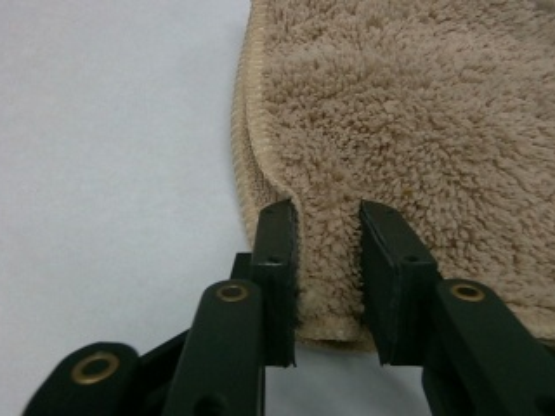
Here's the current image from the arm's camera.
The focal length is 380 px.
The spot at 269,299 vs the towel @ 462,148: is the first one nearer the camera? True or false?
True
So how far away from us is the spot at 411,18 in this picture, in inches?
Around 5.4 in.
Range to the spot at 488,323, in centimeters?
5.8 cm from the camera.
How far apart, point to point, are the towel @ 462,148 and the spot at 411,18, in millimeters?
Just about 61 mm.
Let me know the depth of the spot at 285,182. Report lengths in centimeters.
It's about 10.1 cm away.
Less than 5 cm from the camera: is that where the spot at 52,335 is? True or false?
False
